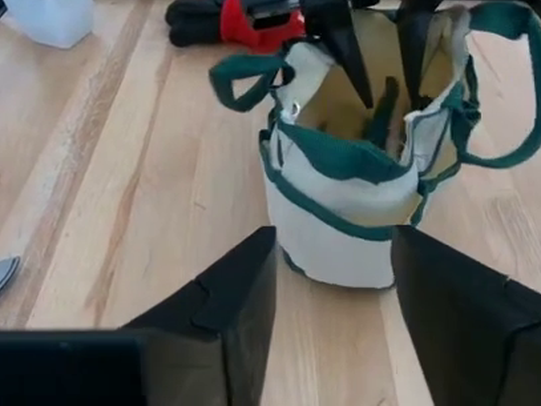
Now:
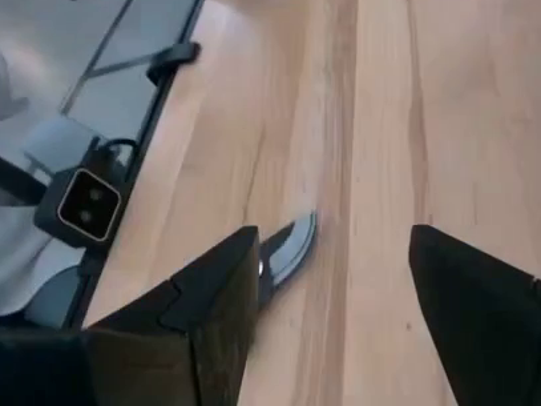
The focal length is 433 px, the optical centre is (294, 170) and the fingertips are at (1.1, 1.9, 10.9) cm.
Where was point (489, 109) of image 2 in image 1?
[183, 194]
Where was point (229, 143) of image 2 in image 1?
out of view
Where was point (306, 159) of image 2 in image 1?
[30, 208]
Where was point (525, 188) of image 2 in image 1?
[185, 257]
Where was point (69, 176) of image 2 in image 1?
out of view
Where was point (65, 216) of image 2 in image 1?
out of view
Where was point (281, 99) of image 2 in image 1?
[25, 152]
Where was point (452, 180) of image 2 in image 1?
[138, 245]
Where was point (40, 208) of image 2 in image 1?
out of view
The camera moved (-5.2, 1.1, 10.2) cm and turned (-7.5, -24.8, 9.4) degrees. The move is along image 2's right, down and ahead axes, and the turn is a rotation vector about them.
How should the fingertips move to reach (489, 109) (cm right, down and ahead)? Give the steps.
Same point in image 1: (183, 194)
Lens distortion: small
Without the rotation = (183, 194) rotated by (7.5, 24.8, -9.4) degrees = (374, 139)
Parallax in x = 374 - 489 = -115 px
Pixels from centre = 374 - 294 = 80 px
Depth = (focal length × move right - pixels from centre × move ahead) / parallax = (433 × (-5.2) - 80 × 10.2) / (-115) = (-2251.6 - 816) / (-115) = -3067.6 / (-115) = 26.7 cm
Right of the camera ≈ 12.2 cm
Down from the camera ≈ -3.7 cm
Offset = (right, down, depth) - fingertips = (12.2, -3.7, 26.7) - (1.1, 1.9, 10.9) = (11.1, -5.6, 15.8) cm
Between the fingers? no
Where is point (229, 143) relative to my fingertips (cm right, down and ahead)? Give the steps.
Same point in image 1: out of view, so can't triangulate
Depth ≈ 33.4 cm
Right of the camera = (x - centre x) × depth / focal length = (229 - 294) × 33.4 / 433 = -5.0 cm
Down from the camera = (y - centre y) × depth / focal length = (143 - 170) × 33.4 / 433 = -2.1 cm
Offset = (right, down, depth) - fingertips = (-5.0, -2.1, 33.4) - (1.1, 1.9, 10.9) = (-6.1, -4.0, 22.5) cm
Between the fingers? no
